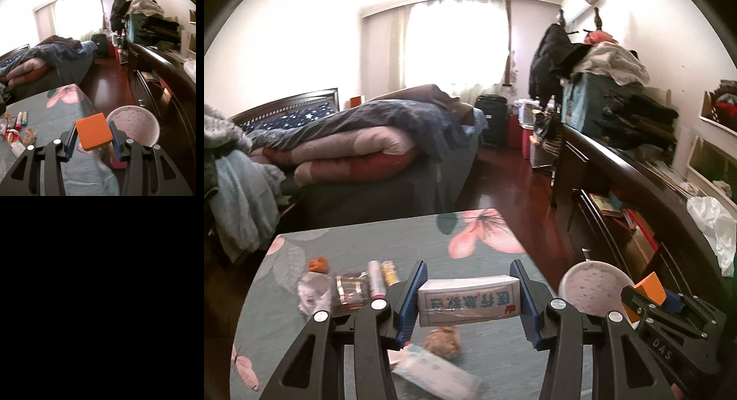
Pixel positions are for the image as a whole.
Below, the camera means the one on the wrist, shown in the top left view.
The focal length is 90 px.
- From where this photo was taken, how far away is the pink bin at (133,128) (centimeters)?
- ~46.7 cm
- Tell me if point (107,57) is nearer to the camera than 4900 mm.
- yes
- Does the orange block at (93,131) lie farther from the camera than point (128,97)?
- no
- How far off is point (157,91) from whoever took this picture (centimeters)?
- ~56.3 cm
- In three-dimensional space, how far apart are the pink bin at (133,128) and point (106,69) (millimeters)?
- ~1662 mm
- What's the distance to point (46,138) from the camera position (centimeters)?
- ~21.7 cm
